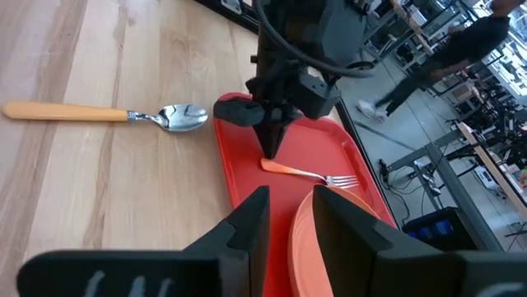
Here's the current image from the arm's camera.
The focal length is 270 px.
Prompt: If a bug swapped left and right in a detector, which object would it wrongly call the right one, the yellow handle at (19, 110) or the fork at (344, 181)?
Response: the yellow handle

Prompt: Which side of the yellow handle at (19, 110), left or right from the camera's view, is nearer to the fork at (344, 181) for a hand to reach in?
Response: right

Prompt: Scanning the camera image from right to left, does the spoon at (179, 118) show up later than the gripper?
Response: yes

